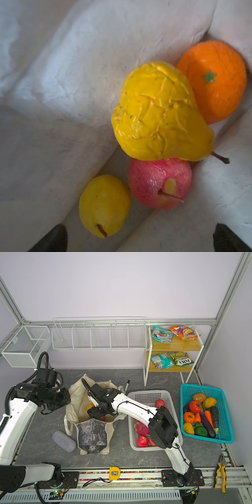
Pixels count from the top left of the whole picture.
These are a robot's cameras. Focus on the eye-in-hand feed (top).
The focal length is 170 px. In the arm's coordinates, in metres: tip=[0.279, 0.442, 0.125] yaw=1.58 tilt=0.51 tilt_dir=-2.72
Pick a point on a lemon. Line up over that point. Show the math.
Lemon: at (104, 204)
Going straight down, the gripper lands at: (152, 197)
Gap right in the picture ≈ -0.047 m
Gap up in the picture ≈ -0.011 m
Picture right, in the arm's axes = (cos(yaw), sin(yaw)) = (cos(1.58), sin(1.58)) = (-0.009, 1.000)
Picture up, in the arm's axes = (-sin(yaw), cos(yaw)) = (-1.000, -0.009)
Move = gap right * picture right + gap up * picture up = -0.047 * (-0.009, 1.000) + (-0.011) * (-1.000, -0.009) = (0.011, -0.047) m
New position = tip + move = (0.279, 0.442) + (0.011, -0.047) = (0.290, 0.395) m
Length of the move = sqrt(0.011^2 + (-0.047)^2) = 0.048 m
Lined up to begin with (within 0.02 m)? 0.048 >= 0.02, so no
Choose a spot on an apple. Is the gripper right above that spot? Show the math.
Apple: at (160, 185)
Going straight down, the gripper lands at: (152, 197)
Gap right in the picture ≈ 0.007 m
Gap up in the picture ≈ 0.012 m
Picture right, in the arm's axes = (cos(yaw), sin(yaw)) = (cos(1.58), sin(1.58)) = (-0.009, 1.000)
Picture up, in the arm's axes = (-sin(yaw), cos(yaw)) = (-1.000, -0.009)
Move = gap right * picture right + gap up * picture up = 0.007 * (-0.009, 1.000) + 0.012 * (-1.000, -0.009) = (-0.012, 0.007) m
New position = tip + move = (0.279, 0.442) + (-0.012, 0.007) = (0.267, 0.449) m
Length of the move = sqrt((-0.012)^2 + 0.007^2) = 0.014 m
Lined up (within 0.02 m)? 0.014 < 0.02, so yes
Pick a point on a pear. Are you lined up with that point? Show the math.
Pear: at (160, 114)
Going straight down, the gripper lands at: (152, 197)
Gap right in the picture ≈ 0.011 m
Gap up in the picture ≈ 0.064 m
Picture right, in the arm's axes = (cos(yaw), sin(yaw)) = (cos(1.58), sin(1.58)) = (-0.009, 1.000)
Picture up, in the arm's axes = (-sin(yaw), cos(yaw)) = (-1.000, -0.009)
Move = gap right * picture right + gap up * picture up = 0.011 * (-0.009, 1.000) + 0.064 * (-1.000, -0.009) = (-0.064, 0.010) m
New position = tip + move = (0.279, 0.442) + (-0.064, 0.010) = (0.215, 0.452) m
Length of the move = sqrt((-0.064)^2 + 0.010^2) = 0.065 m
Lined up (within 0.02 m)? 0.065 >= 0.02, so no
